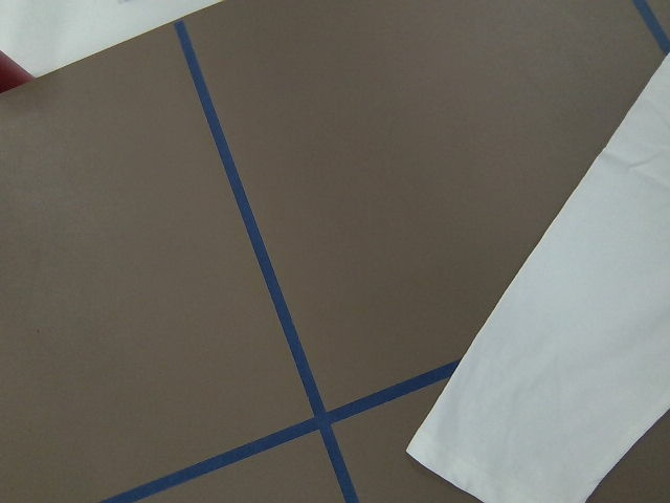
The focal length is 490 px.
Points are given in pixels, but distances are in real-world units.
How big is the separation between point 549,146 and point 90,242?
411 mm

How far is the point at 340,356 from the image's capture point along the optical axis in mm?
399

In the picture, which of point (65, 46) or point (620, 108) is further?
point (65, 46)

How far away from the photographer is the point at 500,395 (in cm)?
38.3

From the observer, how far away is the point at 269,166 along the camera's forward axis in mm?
435

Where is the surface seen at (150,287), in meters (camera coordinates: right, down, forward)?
(-0.161, 0.029, 0.423)

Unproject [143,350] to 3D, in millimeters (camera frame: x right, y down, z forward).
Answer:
(-162, 81, 413)

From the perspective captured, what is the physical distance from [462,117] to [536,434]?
0.268 meters

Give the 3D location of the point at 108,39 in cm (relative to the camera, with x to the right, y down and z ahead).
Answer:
(-27.4, -25.9, 58.6)

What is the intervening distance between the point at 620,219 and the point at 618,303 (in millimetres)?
70

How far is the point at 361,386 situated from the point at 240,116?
0.262 m

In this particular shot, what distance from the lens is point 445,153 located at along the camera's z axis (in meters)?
0.424

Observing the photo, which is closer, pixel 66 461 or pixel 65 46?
pixel 66 461

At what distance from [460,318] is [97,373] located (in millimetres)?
307

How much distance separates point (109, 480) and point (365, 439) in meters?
0.211

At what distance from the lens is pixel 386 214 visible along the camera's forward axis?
16.47 inches

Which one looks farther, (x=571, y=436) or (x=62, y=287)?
(x=62, y=287)

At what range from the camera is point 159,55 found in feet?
1.529

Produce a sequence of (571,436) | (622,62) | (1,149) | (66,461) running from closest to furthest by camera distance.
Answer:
(571,436) < (66,461) < (622,62) < (1,149)

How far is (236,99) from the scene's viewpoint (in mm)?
451

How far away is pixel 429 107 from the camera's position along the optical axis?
434 millimetres

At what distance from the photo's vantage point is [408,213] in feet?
1.368

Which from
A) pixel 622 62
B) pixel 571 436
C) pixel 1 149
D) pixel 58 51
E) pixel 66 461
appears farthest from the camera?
pixel 58 51
